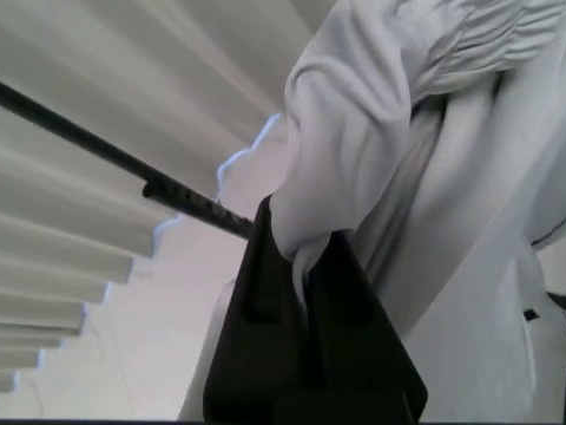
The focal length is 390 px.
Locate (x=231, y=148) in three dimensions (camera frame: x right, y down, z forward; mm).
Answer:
(-197, -244, 1448)

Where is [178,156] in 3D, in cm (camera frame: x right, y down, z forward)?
(-37.0, -19.8, 133.3)

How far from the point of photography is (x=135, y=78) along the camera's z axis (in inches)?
42.13

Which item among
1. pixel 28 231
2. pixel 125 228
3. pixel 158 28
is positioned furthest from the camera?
pixel 125 228

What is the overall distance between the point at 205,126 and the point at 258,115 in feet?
0.673

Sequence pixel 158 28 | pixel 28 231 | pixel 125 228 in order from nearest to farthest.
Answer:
1. pixel 158 28
2. pixel 28 231
3. pixel 125 228

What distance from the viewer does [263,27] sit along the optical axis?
3.811 feet

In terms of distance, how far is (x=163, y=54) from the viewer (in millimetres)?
1061

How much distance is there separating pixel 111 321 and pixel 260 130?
100.0 cm

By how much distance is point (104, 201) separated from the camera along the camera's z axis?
1319 millimetres

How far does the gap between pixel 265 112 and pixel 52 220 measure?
0.822 metres

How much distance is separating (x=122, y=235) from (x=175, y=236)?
204 millimetres

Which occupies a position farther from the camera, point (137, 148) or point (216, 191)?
point (216, 191)

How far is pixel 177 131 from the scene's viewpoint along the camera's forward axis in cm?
128.4

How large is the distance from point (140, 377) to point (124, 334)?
0.198 m

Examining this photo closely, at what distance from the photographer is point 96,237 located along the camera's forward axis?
134.5 centimetres

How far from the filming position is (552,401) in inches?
32.04

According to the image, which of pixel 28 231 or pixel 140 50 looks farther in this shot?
pixel 28 231

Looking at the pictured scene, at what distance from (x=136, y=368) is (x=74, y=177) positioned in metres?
0.747

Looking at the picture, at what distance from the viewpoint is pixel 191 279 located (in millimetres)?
1409

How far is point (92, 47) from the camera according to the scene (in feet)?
3.131

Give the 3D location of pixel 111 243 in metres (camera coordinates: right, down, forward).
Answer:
(-0.647, 0.118, 1.397)

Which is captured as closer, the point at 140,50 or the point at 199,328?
the point at 140,50
